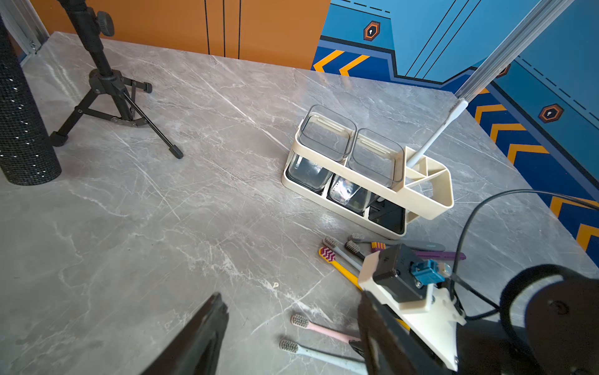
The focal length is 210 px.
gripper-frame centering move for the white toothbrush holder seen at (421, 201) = Right by 16.9 centimetres and down by 5.5 centimetres.
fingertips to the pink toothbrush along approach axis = 9.6 centimetres.
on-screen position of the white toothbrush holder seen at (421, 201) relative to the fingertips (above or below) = Above.
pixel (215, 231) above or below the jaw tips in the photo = Above.
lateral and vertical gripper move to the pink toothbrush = Right by 3.9 centimetres and down by 18.5 centimetres.
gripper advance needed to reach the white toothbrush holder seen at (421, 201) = 17.4 centimetres.
